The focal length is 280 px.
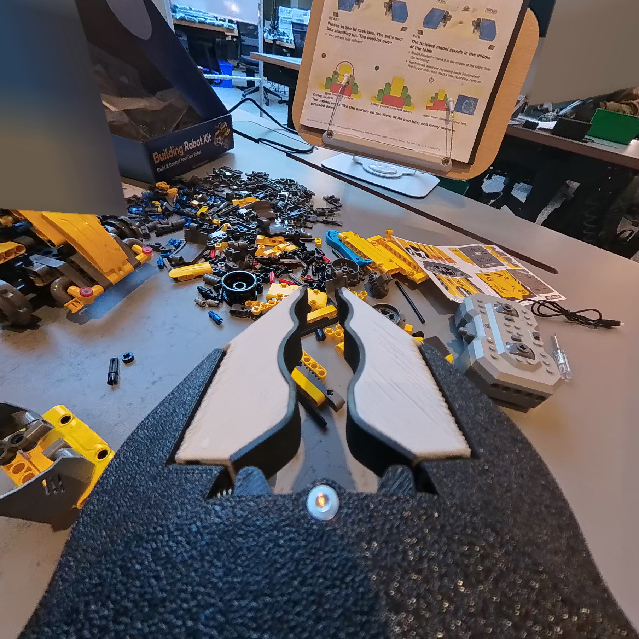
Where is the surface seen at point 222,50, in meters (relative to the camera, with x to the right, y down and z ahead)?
(-1.192, -3.333, 3.578)

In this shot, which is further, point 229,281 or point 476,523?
point 229,281

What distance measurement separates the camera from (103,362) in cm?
20.5

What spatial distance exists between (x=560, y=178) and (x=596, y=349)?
164.1 cm

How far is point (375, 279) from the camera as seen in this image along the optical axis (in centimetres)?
28.5

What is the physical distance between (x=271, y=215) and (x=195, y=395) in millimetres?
325

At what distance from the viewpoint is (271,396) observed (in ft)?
0.255

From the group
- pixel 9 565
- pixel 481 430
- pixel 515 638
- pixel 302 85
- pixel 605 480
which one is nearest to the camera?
pixel 515 638

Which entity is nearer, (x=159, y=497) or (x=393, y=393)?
(x=159, y=497)

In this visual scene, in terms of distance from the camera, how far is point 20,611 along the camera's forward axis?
0.390ft

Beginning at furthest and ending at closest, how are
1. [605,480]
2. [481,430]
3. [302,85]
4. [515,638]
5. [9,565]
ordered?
[302,85], [605,480], [9,565], [481,430], [515,638]

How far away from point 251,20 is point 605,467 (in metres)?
3.927

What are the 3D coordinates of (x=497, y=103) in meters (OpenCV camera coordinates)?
(0.274, -0.331, 0.432)

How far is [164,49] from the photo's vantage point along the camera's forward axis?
37.3cm

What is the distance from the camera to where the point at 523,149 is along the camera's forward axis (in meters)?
1.405

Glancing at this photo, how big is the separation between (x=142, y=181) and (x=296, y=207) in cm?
23.2

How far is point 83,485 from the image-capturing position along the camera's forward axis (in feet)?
0.444

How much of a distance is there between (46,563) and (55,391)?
0.317 ft

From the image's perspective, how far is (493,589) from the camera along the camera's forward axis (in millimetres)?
41

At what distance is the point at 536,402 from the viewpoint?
0.206 m

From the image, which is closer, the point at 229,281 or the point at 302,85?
the point at 229,281

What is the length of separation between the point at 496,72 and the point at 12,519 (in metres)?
0.684

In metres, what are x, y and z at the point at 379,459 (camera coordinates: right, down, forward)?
(0.015, 0.035, 0.070)
